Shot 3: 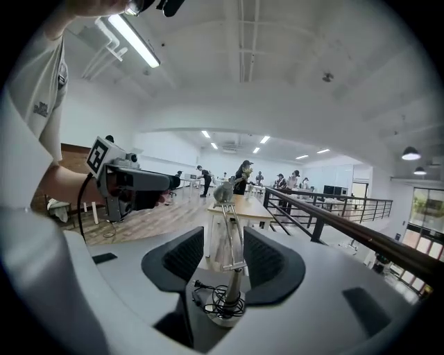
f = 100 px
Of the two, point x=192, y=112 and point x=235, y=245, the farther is point x=192, y=112.
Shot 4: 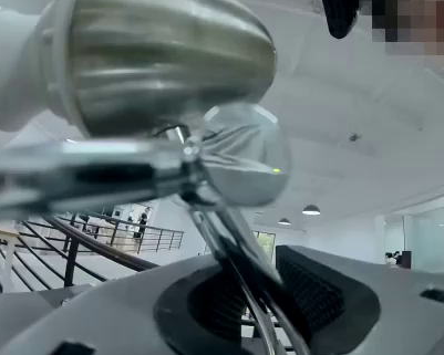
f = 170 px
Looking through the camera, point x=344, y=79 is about 1.88 m away.
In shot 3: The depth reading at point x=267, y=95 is 2.00 m.
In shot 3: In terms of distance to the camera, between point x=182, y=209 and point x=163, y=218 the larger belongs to point x=182, y=209.
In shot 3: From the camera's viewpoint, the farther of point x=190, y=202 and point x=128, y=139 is point x=190, y=202.
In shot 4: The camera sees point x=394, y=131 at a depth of 2.20 m.
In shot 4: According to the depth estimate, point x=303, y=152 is 3.89 m from the camera.
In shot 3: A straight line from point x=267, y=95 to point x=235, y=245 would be 3.29 m long.
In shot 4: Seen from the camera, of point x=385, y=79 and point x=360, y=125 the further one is point x=360, y=125.
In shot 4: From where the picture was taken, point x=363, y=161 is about 3.36 m away.
